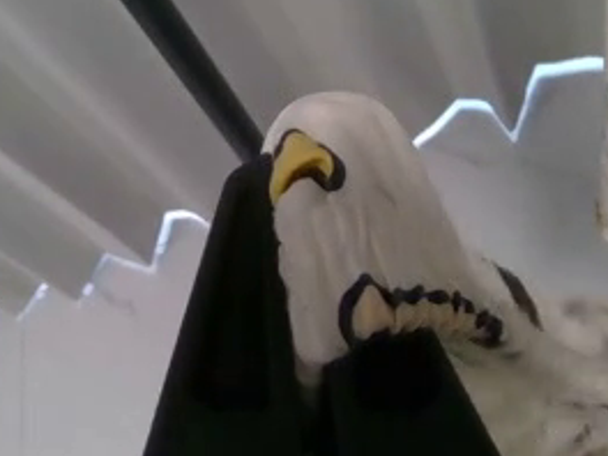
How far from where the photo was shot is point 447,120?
1.436 metres

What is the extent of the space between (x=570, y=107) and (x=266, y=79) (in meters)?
0.549

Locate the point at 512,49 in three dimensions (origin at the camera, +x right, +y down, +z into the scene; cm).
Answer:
(35.4, -30.7, 131.3)

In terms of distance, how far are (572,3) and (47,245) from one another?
1048 mm

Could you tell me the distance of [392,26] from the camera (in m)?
1.211

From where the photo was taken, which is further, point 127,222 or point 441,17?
point 127,222

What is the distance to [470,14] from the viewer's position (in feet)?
3.996

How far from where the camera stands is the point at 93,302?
152.4 centimetres

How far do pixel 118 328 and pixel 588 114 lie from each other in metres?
0.962

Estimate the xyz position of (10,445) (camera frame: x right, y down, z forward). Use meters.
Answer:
(-0.586, 0.436, 1.448)

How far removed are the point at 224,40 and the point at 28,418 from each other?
2.820ft

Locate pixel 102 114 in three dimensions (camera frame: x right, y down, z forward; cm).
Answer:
(-33.5, -18.9, 120.9)

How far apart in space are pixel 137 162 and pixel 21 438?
60.7 centimetres

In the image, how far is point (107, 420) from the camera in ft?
4.614

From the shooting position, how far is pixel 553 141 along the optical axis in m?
1.354

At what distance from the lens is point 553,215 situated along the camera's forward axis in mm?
1301

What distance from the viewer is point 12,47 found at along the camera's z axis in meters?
1.058

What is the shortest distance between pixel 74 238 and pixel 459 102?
2.594 feet

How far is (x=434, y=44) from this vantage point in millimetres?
1273
